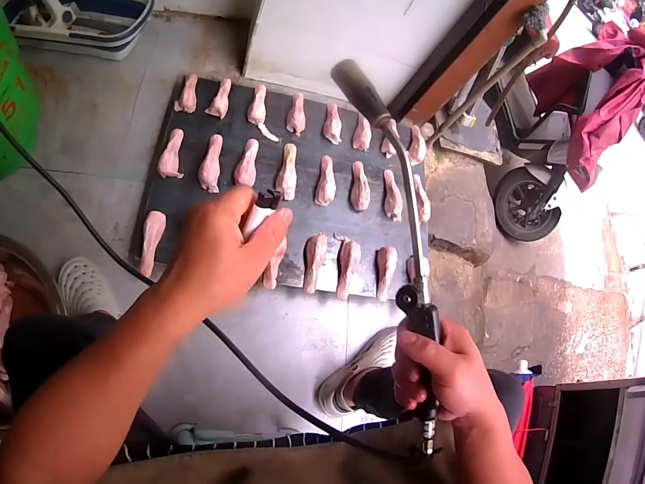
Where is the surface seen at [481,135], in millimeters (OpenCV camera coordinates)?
(629, -400, 1313)

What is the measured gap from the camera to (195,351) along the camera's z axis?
0.683 m

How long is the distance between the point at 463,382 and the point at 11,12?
134.4cm

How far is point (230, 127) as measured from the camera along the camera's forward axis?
2.802ft

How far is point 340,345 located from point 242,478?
51.2cm

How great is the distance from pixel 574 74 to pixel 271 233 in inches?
69.52

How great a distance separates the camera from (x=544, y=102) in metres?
1.562

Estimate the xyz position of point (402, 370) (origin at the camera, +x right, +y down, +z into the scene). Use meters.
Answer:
(0.077, 0.119, 0.329)

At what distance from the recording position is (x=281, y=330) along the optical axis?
826 mm

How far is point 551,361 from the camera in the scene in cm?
191.2

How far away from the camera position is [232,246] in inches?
11.02

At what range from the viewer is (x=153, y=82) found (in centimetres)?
86.1

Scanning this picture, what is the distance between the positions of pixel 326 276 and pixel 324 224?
11.8cm

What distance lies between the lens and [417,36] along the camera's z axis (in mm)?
776

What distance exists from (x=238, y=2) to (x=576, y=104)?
1498mm

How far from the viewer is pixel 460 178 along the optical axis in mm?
1252

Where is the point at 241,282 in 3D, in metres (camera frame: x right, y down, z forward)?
(-0.064, 0.032, 0.289)

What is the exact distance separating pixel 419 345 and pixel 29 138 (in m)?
0.907
